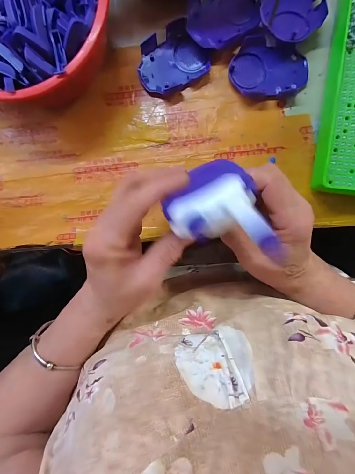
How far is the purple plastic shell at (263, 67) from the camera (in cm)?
28.2
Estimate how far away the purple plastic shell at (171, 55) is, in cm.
29.3
